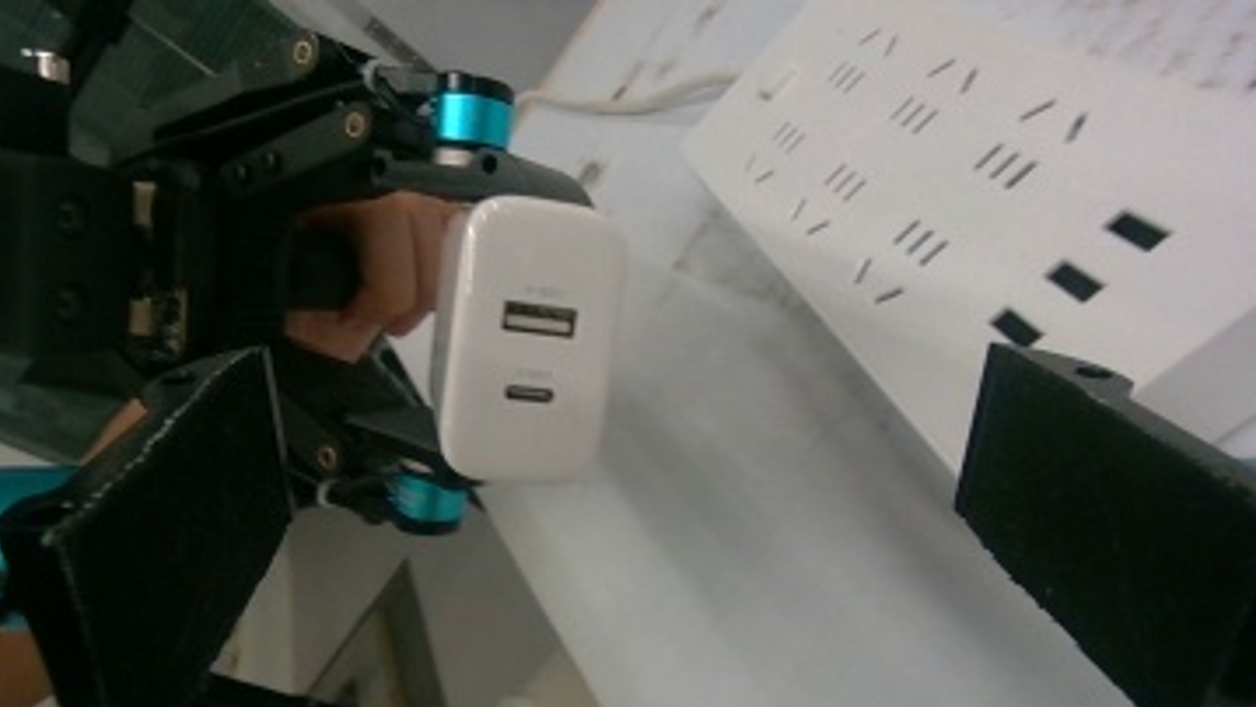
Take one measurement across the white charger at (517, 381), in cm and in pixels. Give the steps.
Physical span ≈ 4.7 cm
Edges: (503, 482), (543, 202)
Apparent span = √((543 − 503)² + (482 − 202)²) = 283 px
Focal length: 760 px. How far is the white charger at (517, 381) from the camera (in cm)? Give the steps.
Distance = focal length × physical span / apparent span = 760 × 4.7 / 283 = 12.6 cm
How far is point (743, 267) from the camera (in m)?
0.294
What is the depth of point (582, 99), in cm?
51.7
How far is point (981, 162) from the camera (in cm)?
19.0
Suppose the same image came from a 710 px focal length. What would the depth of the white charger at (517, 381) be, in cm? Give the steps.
Distance = focal length × physical span / apparent span = 710 × 4.7 / 283 = 11.8 cm
